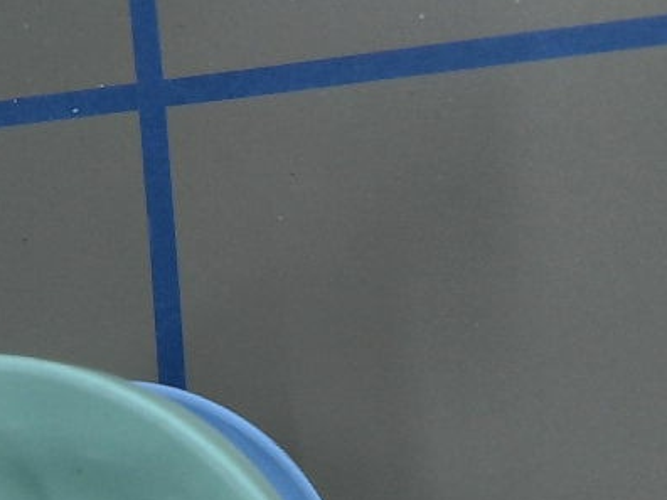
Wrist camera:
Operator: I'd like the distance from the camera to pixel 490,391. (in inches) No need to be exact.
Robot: 10 in
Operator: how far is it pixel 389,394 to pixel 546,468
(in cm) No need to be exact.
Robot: 6 cm
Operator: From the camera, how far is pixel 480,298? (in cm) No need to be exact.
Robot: 27 cm
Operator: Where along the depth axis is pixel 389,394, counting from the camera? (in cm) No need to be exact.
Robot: 27 cm
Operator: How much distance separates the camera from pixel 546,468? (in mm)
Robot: 261 mm
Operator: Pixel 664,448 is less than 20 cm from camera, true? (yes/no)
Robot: No
